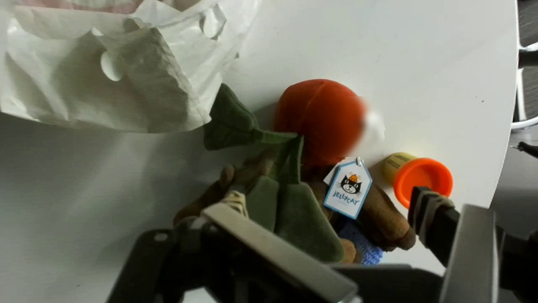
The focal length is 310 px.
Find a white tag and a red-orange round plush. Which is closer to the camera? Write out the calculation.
White tag: pixel (348, 187), depth ≈ 28.7 cm
Red-orange round plush: pixel (319, 113), depth ≈ 25.4 cm
Comparison: 25.4 < 28.7
Closer: red-orange round plush
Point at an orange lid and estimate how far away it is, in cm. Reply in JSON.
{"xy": [425, 179], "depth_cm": 28.6}
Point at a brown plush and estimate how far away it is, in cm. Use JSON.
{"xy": [384, 210], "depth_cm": 29.5}
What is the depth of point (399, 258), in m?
0.349
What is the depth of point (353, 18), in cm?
29.2
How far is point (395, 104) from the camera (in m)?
0.309
